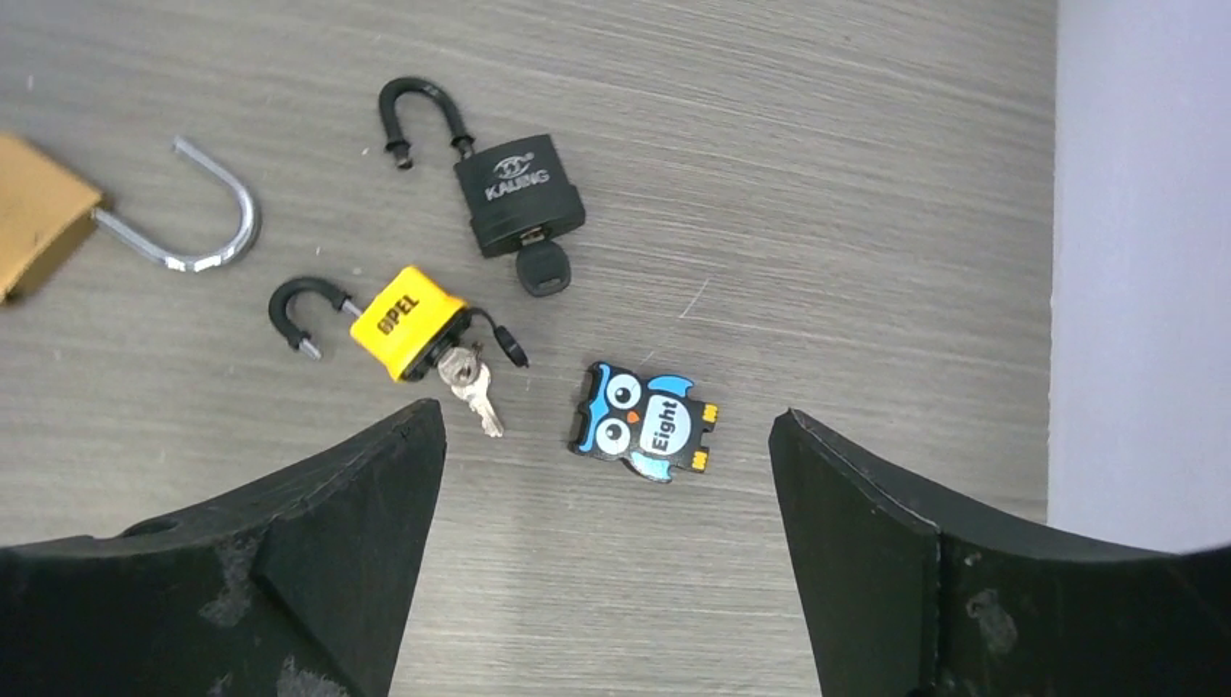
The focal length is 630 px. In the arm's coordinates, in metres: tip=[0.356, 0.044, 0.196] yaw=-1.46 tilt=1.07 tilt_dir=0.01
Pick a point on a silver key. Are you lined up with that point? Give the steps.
Silver key: pixel (463, 371)
Spot straight below the gripper: (551, 446)
Offset right in the image ≈ -0.045 m
Offset up in the image ≈ 0.035 m
Image right, in the arm's axes = (cos(yaw), sin(yaw)) = (cos(-1.46), sin(-1.46)) = (0.111, -0.994)
Image up, in the arm's axes = (-sin(yaw), cos(yaw)) = (0.994, 0.111)
Move = offset right * image right + offset up * image up = -0.045 * (0.111, -0.994) + 0.035 * (0.994, 0.111) = (0.030, 0.049) m
Goal = tip + move = (0.356, 0.044) + (0.030, 0.049) = (0.386, 0.093) m
Length of the move = sqrt(0.030^2 + 0.049^2) = 0.057 m
Lined up (within 0.02 m)? 0.057 >= 0.02, so no
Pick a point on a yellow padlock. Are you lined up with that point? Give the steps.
Yellow padlock: pixel (412, 325)
Spot straight below the gripper: (551, 446)
Offset right in the image ≈ -0.068 m
Offset up in the image ≈ 0.054 m
Image right, in the arm's axes = (cos(yaw), sin(yaw)) = (cos(-1.46), sin(-1.46)) = (0.111, -0.994)
Image up, in the arm's axes = (-sin(yaw), cos(yaw)) = (0.994, 0.111)
Move = offset right * image right + offset up * image up = -0.068 * (0.111, -0.994) + 0.054 * (0.994, 0.111) = (0.046, 0.074) m
Goal = tip + move = (0.356, 0.044) + (0.046, 0.074) = (0.402, 0.118) m
Length of the move = sqrt(0.046^2 + 0.074^2) = 0.087 m
Lined up (within 0.02 m)? 0.087 >= 0.02, so no
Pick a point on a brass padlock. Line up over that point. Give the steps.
Brass padlock: pixel (52, 206)
Spot straight below the gripper: (551, 446)
Offset right in the image ≈ -0.229 m
Offset up in the image ≈ 0.103 m
Image right, in the arm's axes = (cos(yaw), sin(yaw)) = (cos(-1.46), sin(-1.46)) = (0.111, -0.994)
Image up, in the arm's axes = (-sin(yaw), cos(yaw)) = (0.994, 0.111)
Move = offset right * image right + offset up * image up = -0.229 * (0.111, -0.994) + 0.103 * (0.994, 0.111) = (0.077, 0.239) m
Goal = tip + move = (0.356, 0.044) + (0.077, 0.239) = (0.433, 0.283) m
Length of the move = sqrt(0.077^2 + 0.239^2) = 0.251 m
Already lined up (within 0.02 m)? 0.251 >= 0.02, so no
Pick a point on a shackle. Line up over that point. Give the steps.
Shackle: pixel (399, 86)
Spot straight below the gripper: (551, 446)
Offset right in the image ≈ -0.083 m
Offset up in the image ≈ 0.179 m
Image right, in the arm's axes = (cos(yaw), sin(yaw)) = (cos(-1.46), sin(-1.46)) = (0.111, -0.994)
Image up, in the arm's axes = (-sin(yaw), cos(yaw)) = (0.994, 0.111)
Move = offset right * image right + offset up * image up = -0.083 * (0.111, -0.994) + 0.179 * (0.994, 0.111) = (0.169, 0.102) m
Goal = tip + move = (0.356, 0.044) + (0.169, 0.102) = (0.525, 0.146) m
Length of the move = sqrt(0.169^2 + 0.102^2) = 0.197 m
Already lined up (within 0.02 m)? 0.197 >= 0.02, so no
